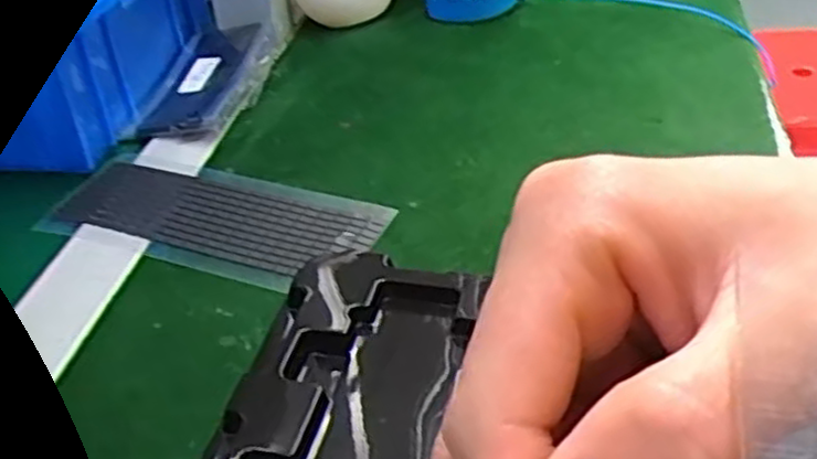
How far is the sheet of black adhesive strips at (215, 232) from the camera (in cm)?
39.2
